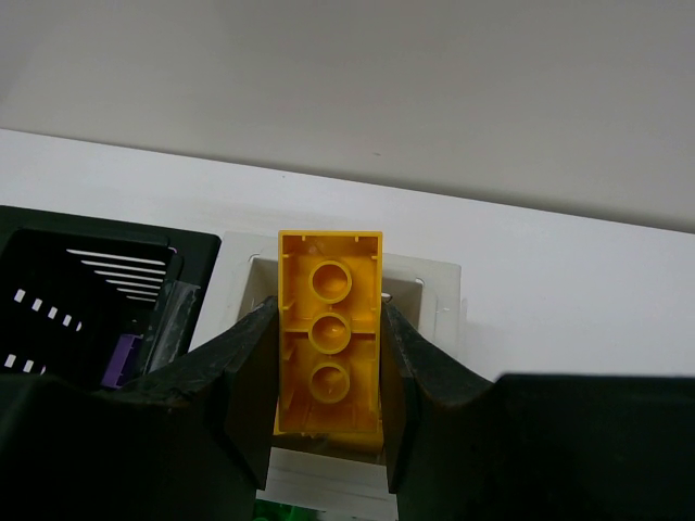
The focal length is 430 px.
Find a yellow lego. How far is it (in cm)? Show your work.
Pixel: (329, 290)
Opposite edges: (329, 432), (330, 233)
Apparent size = sqrt((330 - 329)^2 + (432 - 233)^2) = 199 px
Actual size ≈ 6.3 cm
Distance = focal length * actual size / apparent size = 430 * 6.3 / 199 = 13.6 cm
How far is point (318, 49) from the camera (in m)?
0.252
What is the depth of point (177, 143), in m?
0.359
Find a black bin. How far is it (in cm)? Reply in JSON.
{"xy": [102, 295], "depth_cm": 25.8}
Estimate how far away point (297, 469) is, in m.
0.150
